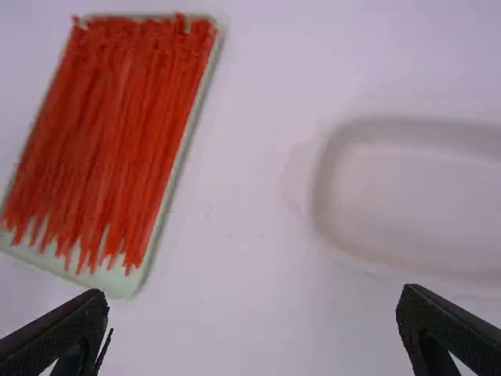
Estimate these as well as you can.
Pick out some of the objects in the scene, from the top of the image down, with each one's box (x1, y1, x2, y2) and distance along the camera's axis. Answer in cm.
- white plastic tray: [0, 13, 223, 298], 35.6 cm
- white plastic tray: [285, 116, 501, 296], 28.3 cm

